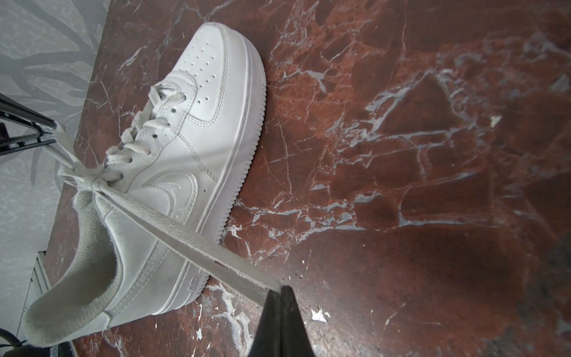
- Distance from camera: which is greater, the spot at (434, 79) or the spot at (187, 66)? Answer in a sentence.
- Ranking the spot at (434, 79) and the spot at (187, 66) by depth, the farther comes out as the spot at (187, 66).
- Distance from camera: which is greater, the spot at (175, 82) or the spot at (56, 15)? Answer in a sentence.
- Ranking the spot at (175, 82) and the spot at (56, 15) by depth, the farther comes out as the spot at (56, 15).
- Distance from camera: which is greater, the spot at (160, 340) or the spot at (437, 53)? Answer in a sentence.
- Ranking the spot at (160, 340) and the spot at (437, 53) by depth, the farther comes out as the spot at (160, 340).
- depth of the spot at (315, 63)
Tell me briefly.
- The depth of the spot at (315, 63) is 18.4 cm.
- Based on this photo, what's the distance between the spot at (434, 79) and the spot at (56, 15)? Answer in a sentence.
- The Euclidean distance from the spot at (434, 79) to the spot at (56, 15) measures 80.6 cm.
